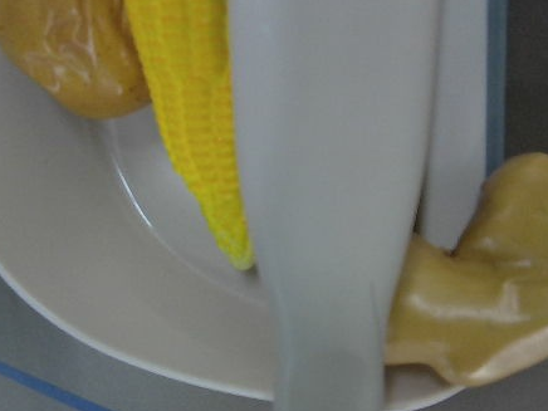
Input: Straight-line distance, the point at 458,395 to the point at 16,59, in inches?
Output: 7.2 inches.
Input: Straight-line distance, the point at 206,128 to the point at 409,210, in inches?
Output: 2.6 inches.
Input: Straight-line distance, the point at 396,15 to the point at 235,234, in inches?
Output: 3.6 inches.
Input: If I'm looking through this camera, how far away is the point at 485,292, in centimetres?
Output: 14.4 centimetres.
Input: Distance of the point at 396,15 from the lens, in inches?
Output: 5.1 inches.
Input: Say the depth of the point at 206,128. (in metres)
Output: 0.173 metres.
